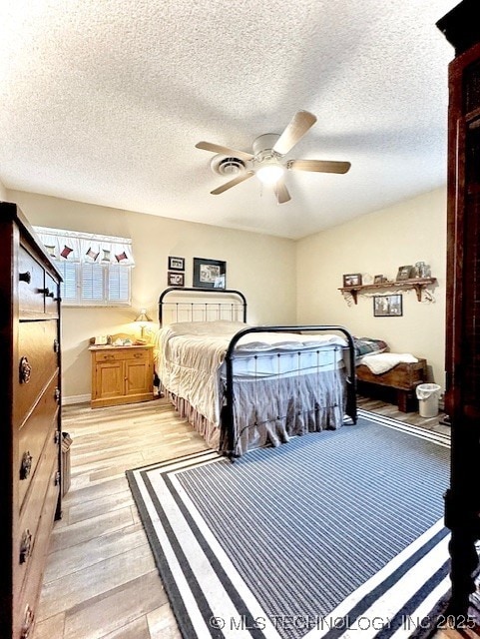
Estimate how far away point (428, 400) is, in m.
3.254
